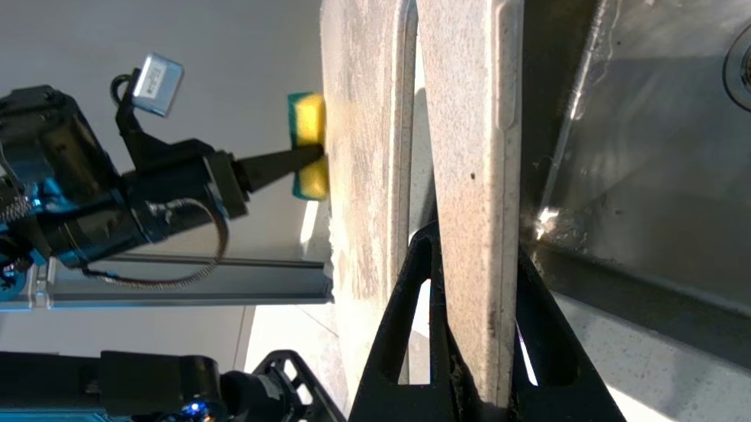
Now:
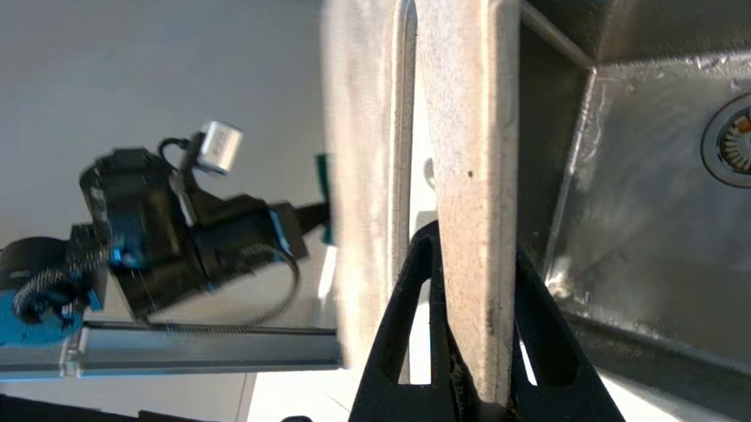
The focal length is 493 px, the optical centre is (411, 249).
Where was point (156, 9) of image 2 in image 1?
out of view
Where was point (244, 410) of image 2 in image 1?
[244, 342]
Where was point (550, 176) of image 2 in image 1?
[556, 99]
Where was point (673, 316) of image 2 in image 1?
[678, 255]
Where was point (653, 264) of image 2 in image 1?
[660, 199]
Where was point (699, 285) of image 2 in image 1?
[708, 222]
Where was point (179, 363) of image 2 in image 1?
[158, 296]
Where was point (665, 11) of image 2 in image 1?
out of view
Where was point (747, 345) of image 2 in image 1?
out of view
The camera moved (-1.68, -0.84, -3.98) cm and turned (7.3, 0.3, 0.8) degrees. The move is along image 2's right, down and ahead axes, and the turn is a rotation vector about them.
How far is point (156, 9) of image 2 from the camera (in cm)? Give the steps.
Match in image 1: out of view, so can't triangulate
Estimated depth ≈ 53.0 cm
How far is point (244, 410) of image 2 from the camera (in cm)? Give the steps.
Match in image 1: (244, 342)
Lens distortion: small
With the camera's turn undone = (244, 342) rotated by (-7.3, -0.3, -0.8) degrees = (237, 412)
Shift in x = 237 − 244 = -7 px, too small to triangulate
Estimated depth ≈ 247.4 cm
